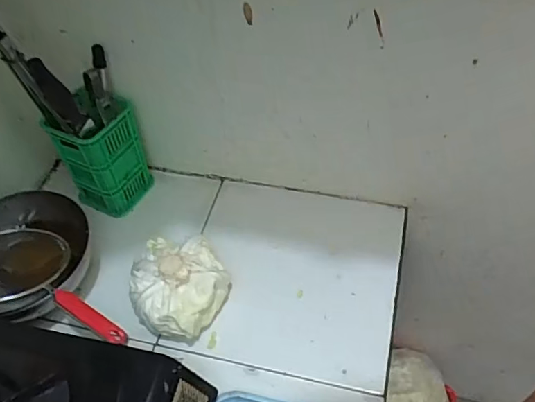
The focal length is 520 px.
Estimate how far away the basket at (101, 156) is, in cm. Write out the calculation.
Endpoints: (113, 94), (148, 190)
Actual span ≈ 16.0 cm
Span in pixels = √((148 - 113)² + (190 - 94)²) = 102 px
Depth = focal length × actual span / span in pixels = 520 × 16.0 / 102 = 81.6 cm
